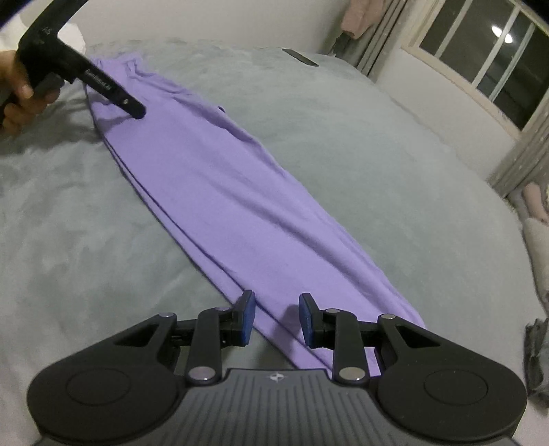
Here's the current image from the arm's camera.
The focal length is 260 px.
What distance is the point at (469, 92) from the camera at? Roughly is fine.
~60 inches
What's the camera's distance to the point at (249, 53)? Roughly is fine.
~26 inches
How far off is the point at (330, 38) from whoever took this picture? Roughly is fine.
~76 inches
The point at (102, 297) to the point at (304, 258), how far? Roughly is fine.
~6 inches
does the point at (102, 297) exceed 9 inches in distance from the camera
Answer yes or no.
no
